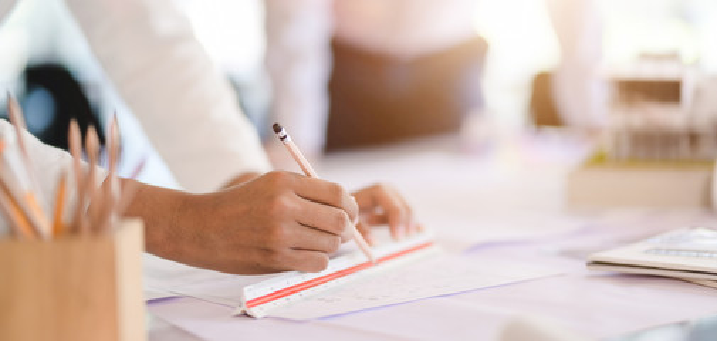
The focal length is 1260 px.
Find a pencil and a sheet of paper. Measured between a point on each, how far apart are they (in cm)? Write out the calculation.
Pencil: at (27, 165), depth ≈ 81.7 cm
Sheet of paper: at (413, 286), depth ≈ 105.9 cm
Difference across the image ≈ 28.0 cm
Depth difference = 105.9 − 81.7 = 24.2 cm
Distance = √(difference across the image² + depth difference²) = √(28.0² + 24.2²) = 37.0 cm
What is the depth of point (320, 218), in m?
1.004
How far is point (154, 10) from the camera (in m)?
1.425
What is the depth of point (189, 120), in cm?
142.9
